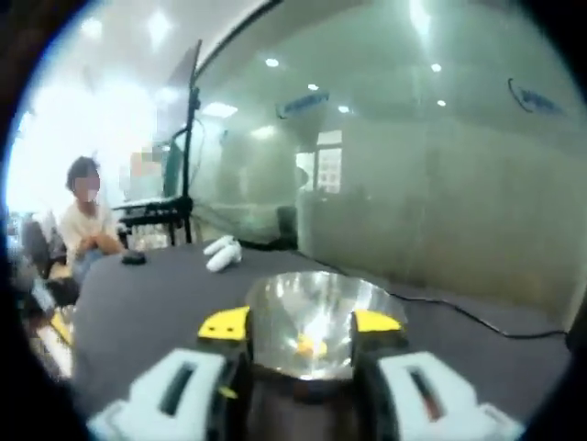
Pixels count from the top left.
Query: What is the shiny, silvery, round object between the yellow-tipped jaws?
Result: It is a metal bowl.
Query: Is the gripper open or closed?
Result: It is open.
Query: which is deeper pixel (173,109) or the bowl at (312,308)
Result: Looks like pixel (173,109).
Query: For the log: distance between the bowl at (312,308) and pixel (215,96), in centimetres?
Result: Roughly 146 centimeters in a straight line.
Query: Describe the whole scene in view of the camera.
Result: A gripper with yellow-tipped jaws reaches over a dark table towards a shiny metal bowl with something yellow-orange in it. A white device lies further back on the table near a glass wall. A person sits on the left, close to a bright window and a large screen on a stand.
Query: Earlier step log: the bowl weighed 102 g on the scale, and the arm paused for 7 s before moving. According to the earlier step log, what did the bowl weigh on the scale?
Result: The bowl weighed 102 g.
